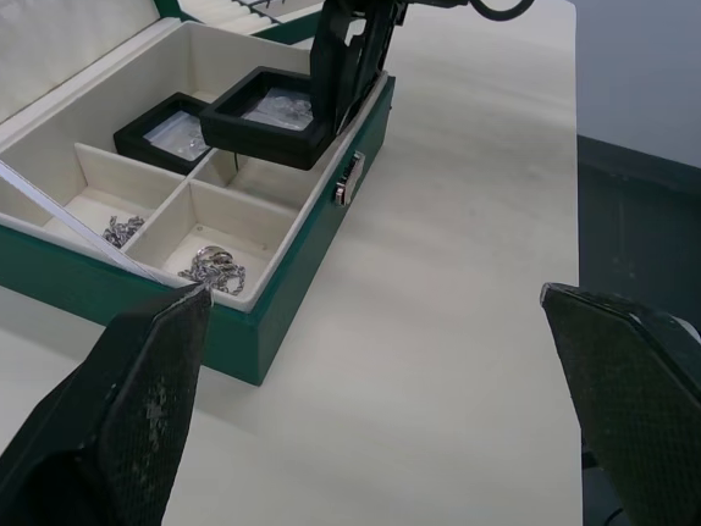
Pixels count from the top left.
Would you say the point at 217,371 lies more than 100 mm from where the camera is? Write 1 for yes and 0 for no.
1
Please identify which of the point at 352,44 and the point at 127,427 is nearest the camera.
The point at 127,427
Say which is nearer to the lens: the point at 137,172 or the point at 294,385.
The point at 294,385
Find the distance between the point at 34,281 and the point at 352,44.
203 mm
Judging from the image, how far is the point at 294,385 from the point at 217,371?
39 mm
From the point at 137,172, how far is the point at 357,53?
145 mm
